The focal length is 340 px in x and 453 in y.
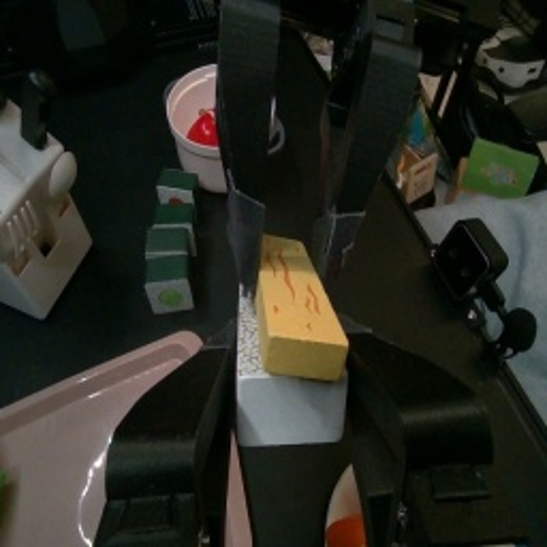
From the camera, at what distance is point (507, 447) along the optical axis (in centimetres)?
27.7

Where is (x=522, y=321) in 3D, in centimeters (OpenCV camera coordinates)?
(21.7, 3.0, 29.0)

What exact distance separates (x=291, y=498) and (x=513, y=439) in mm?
193

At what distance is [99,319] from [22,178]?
0.112 metres

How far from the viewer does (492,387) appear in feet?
0.983

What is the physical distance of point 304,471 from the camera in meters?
0.260

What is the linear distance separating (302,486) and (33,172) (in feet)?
0.863

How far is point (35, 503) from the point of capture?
23.9 cm

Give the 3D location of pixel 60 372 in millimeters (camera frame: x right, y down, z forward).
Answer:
(-183, 62, 285)

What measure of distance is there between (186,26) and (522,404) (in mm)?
572

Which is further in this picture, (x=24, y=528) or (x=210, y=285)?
(x=210, y=285)

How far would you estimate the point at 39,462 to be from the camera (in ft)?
0.821

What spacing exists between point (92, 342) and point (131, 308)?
39mm

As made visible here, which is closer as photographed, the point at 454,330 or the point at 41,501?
the point at 41,501

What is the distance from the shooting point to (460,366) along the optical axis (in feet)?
1.008

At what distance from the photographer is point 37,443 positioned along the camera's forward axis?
256 mm

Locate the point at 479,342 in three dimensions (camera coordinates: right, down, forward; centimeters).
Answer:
(19.7, 4.8, 31.9)

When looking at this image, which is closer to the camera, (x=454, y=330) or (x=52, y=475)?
(x=52, y=475)

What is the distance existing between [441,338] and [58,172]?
13.62 inches

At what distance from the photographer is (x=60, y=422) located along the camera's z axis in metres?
0.263

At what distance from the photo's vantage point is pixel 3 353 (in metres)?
0.290
